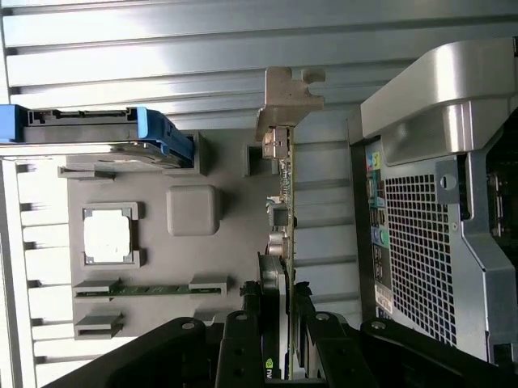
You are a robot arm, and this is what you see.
the grey holder at [249, 161]/the surface at [484, 236] farther from lens: the grey holder at [249, 161]
the surface at [395, 343] depth estimate: 0.09 m
the surface at [196, 62] z-depth: 0.33 m
the surface at [285, 219] depth (from camera): 0.16 m
